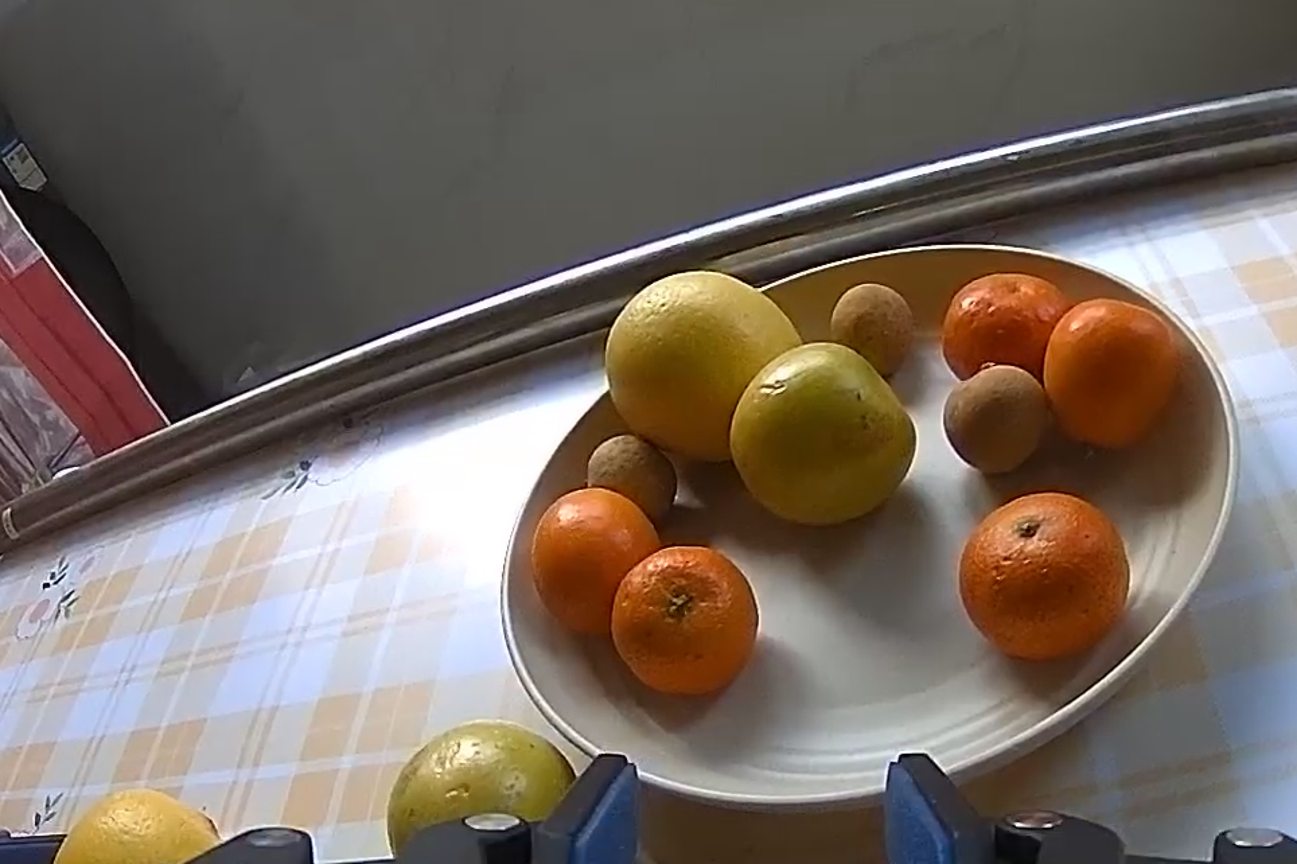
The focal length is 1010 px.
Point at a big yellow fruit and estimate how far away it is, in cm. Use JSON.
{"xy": [690, 342], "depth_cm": 27.6}
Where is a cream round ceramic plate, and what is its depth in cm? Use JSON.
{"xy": [869, 664], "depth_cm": 23.8}
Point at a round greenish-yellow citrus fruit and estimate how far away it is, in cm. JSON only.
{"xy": [480, 767], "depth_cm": 20.9}
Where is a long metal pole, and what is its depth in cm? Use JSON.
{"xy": [1229, 135], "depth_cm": 32.6}
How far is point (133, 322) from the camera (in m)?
1.426
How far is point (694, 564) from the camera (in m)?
0.237
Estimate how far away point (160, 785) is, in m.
0.302
